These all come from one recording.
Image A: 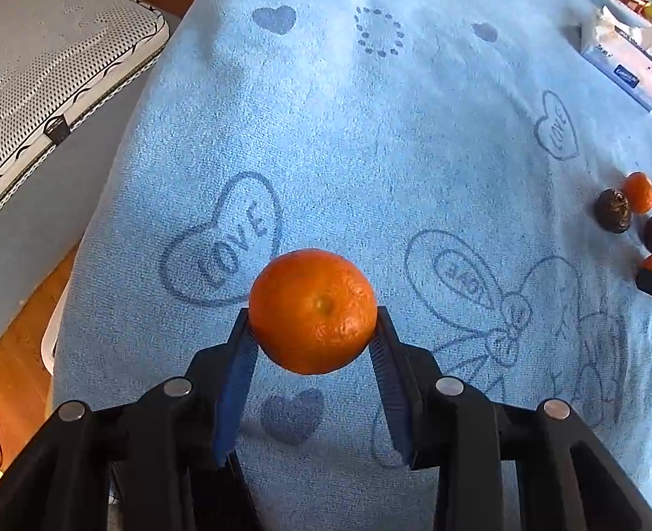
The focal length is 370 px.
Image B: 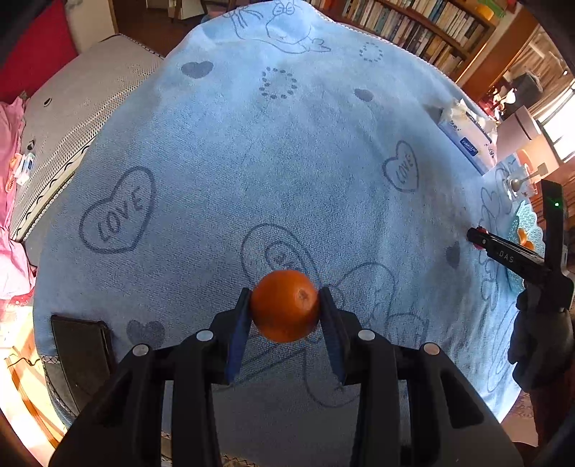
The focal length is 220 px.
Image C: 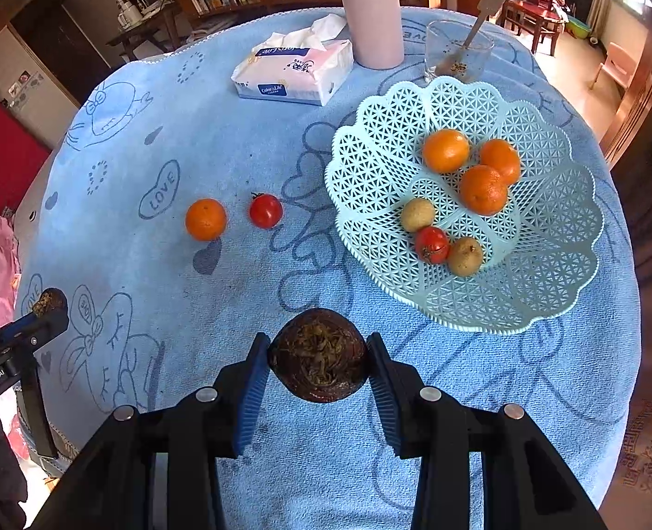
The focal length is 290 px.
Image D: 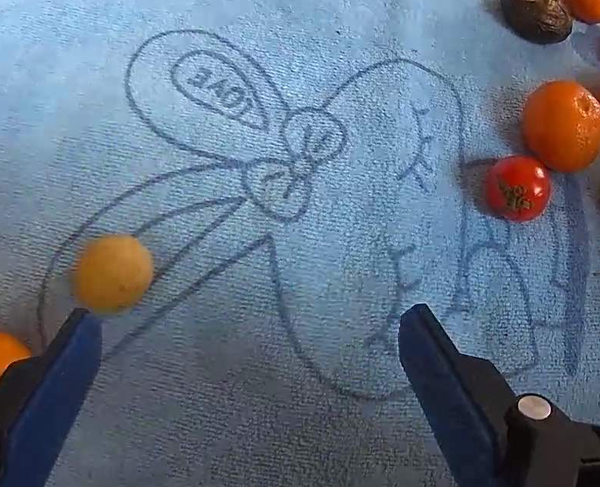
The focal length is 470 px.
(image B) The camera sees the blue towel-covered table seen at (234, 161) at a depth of 192 millimetres.
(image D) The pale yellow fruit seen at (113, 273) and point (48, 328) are 40 millimetres apart.
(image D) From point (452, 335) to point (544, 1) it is 170 millimetres.
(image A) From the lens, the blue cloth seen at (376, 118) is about 249 millimetres away.
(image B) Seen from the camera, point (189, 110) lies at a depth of 170 millimetres.
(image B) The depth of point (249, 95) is 212 millimetres.
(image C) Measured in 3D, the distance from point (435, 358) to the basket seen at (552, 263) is 115 millimetres.
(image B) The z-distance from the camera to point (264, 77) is 225 millimetres.
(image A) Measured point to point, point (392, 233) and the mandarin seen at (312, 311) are 139 millimetres apart.
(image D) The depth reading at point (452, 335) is 166 millimetres.
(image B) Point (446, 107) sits 268 millimetres from the camera.
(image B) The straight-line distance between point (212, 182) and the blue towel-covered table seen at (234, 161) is 29 millimetres.
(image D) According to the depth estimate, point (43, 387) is 78 millimetres from the camera.
